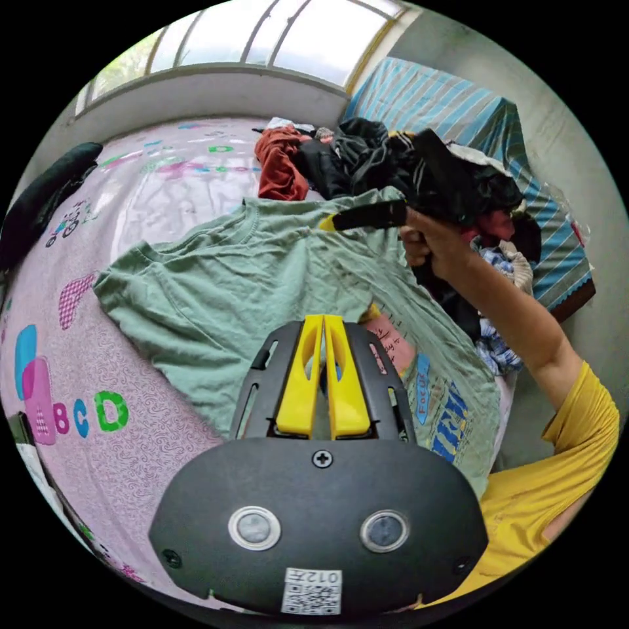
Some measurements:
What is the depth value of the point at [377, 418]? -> 6.3 cm
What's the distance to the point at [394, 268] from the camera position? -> 33.6 cm
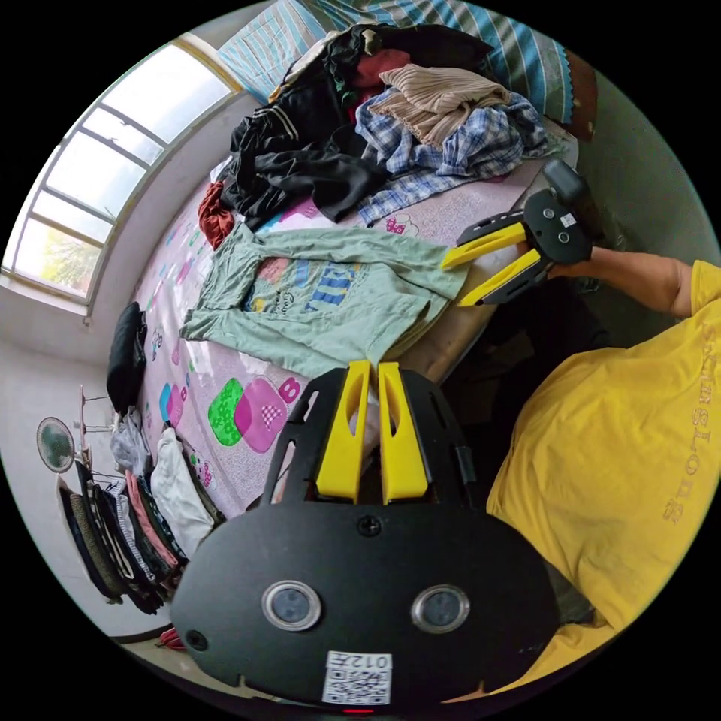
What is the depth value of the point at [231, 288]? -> 47.6 cm
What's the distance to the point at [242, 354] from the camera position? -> 42.5 cm
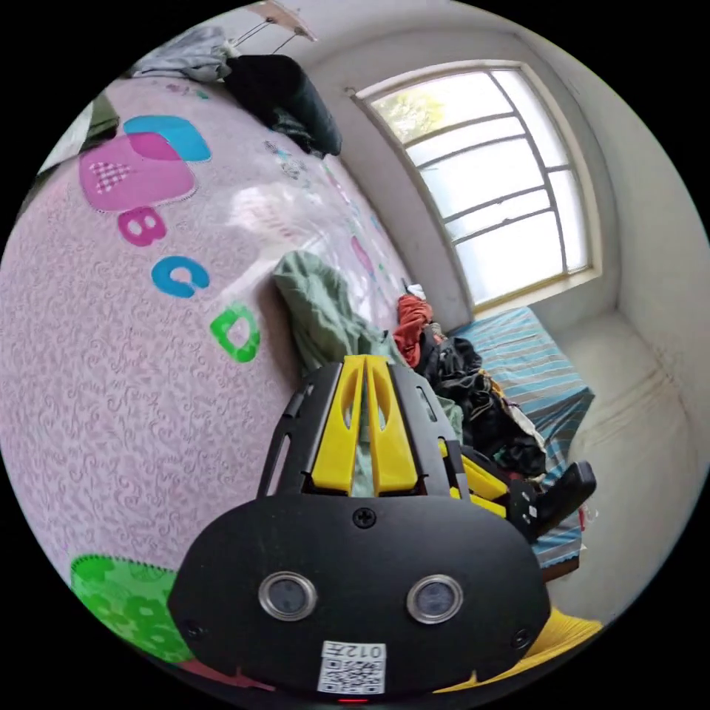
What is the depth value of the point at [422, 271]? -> 179.5 cm
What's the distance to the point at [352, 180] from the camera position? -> 112.7 cm
